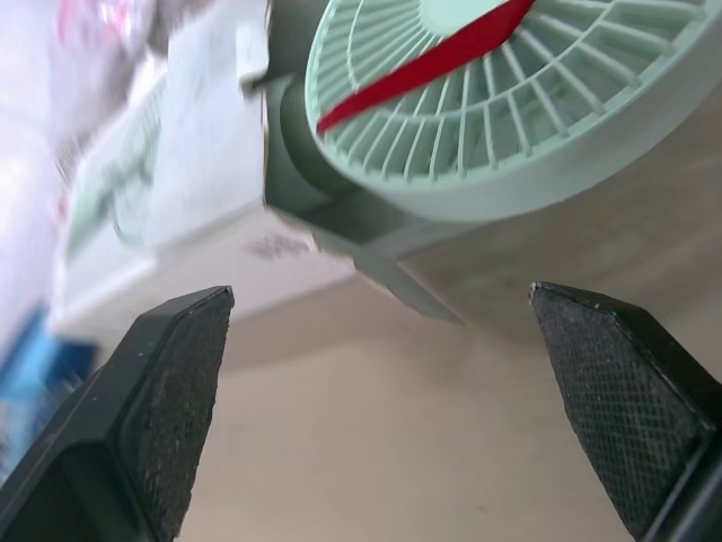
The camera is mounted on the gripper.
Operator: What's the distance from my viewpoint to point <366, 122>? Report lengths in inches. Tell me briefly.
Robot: Relative to the camera, point <366, 122> sits at a depth of 5.9 in.
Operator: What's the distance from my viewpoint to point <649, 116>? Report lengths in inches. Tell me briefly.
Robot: Relative to the camera, point <649, 116> sits at a depth of 3.9 in.
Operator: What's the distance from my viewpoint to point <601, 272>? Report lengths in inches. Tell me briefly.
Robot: Relative to the camera, point <601, 272> sits at a depth of 6.0 in.
